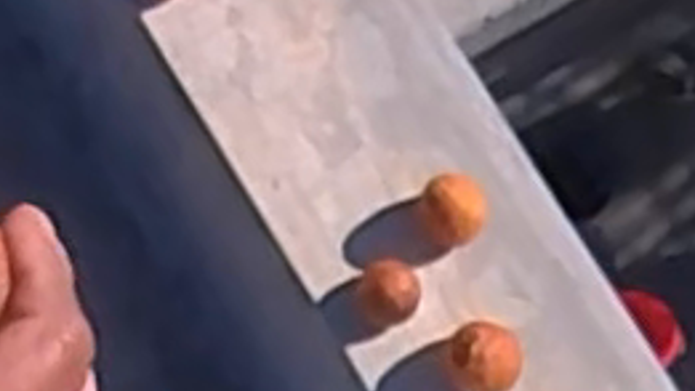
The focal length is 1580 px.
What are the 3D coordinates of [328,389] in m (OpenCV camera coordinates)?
(-0.017, 0.176, 1.436)

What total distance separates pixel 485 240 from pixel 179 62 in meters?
0.267

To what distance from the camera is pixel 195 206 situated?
144.5 centimetres

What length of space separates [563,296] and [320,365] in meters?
0.331

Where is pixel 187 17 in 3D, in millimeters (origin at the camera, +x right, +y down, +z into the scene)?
(-122, -136, 1200)

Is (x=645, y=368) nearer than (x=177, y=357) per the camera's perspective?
Yes

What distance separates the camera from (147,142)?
144.7 cm

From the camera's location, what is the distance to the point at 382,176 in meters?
1.185

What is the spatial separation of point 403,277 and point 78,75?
0.501 meters

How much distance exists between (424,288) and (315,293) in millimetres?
80

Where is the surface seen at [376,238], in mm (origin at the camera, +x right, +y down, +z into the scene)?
(22, 32, 1177)

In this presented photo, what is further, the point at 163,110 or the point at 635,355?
the point at 163,110

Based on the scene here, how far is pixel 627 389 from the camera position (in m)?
1.157

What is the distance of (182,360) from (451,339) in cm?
39.9

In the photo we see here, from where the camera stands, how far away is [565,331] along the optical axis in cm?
116.5

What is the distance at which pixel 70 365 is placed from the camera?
44.1 centimetres

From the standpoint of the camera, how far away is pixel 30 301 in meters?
0.441

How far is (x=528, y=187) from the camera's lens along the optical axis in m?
1.180

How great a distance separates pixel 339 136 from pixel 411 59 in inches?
3.16

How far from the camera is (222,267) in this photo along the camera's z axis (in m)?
1.447
